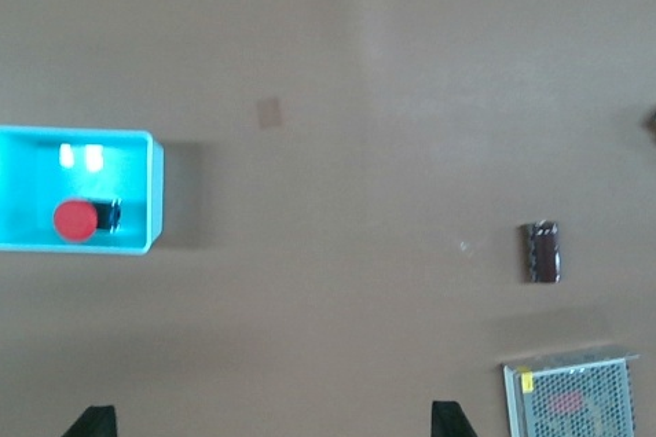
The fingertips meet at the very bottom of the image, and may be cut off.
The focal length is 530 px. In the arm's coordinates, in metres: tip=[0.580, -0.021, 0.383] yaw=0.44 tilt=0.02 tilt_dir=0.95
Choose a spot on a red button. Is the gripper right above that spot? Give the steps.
Red button: pixel (76, 219)
Where the gripper would land: (294, 245)
Error right in the picture ~ -0.191 m
Error up in the picture ~ 0.038 m
Picture right, in the arm's axes = (cos(yaw), sin(yaw)) = (cos(0.44), sin(0.44)) = (0.905, 0.426)
Picture up, in the arm's axes = (-sin(yaw), cos(yaw)) = (-0.426, 0.905)
Move = error right * picture right + error up * picture up = -0.191 * (0.905, 0.426) + 0.038 * (-0.426, 0.905) = (-0.189, -0.047) m
Goal = tip + move = (0.580, -0.021) + (-0.189, -0.047) = (0.391, -0.068) m
Length of the move = sqrt((-0.189)**2 + (-0.047)**2) = 0.195 m
Lined up (within 0.02 m)? 0.195 >= 0.02, so no
